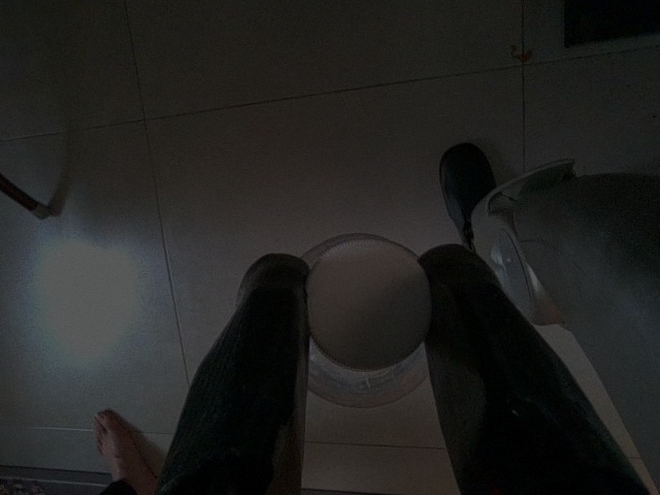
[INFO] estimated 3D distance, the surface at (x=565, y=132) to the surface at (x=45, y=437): 1.116 metres
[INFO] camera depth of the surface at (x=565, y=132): 0.566 metres
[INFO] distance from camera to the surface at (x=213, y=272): 0.738 metres
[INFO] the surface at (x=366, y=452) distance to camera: 0.731 metres
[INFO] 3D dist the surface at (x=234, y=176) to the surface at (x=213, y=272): 0.175 metres
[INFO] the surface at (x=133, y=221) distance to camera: 0.738 metres
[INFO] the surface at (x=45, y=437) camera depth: 0.879 metres
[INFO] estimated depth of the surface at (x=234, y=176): 0.687 metres
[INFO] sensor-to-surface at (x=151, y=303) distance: 0.767 metres
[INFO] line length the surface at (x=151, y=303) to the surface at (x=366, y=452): 0.468 metres
